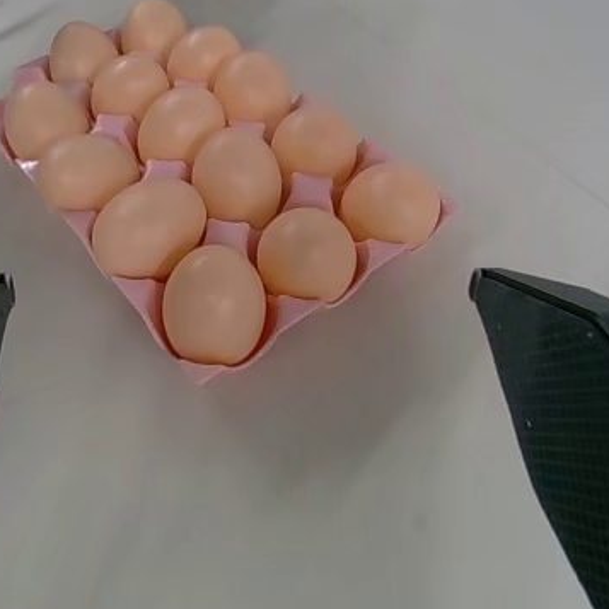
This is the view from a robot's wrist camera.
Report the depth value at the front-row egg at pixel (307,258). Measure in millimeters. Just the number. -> 263
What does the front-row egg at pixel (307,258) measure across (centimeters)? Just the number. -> 3.8
